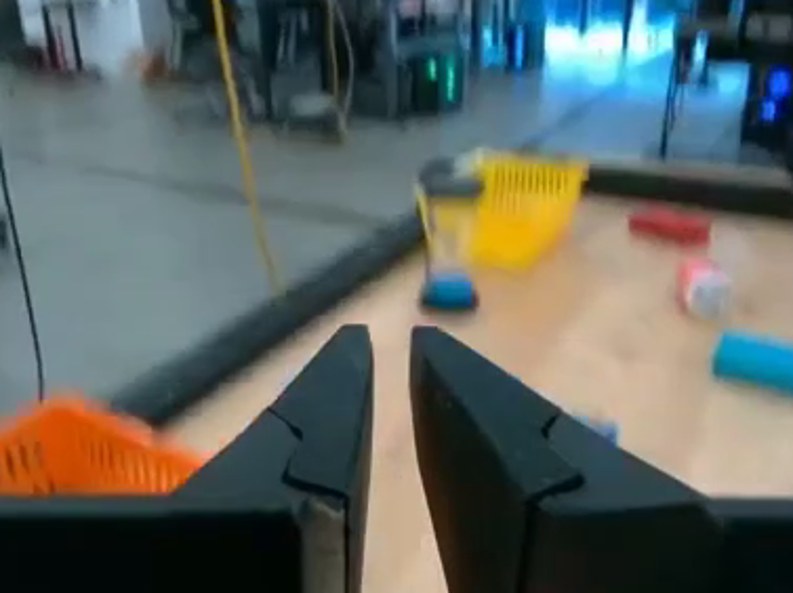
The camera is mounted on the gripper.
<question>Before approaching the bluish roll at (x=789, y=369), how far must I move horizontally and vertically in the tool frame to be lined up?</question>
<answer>right: 25.9 centimetres, down: 15.4 centimetres</answer>
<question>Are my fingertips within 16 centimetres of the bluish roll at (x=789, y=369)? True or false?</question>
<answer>false</answer>
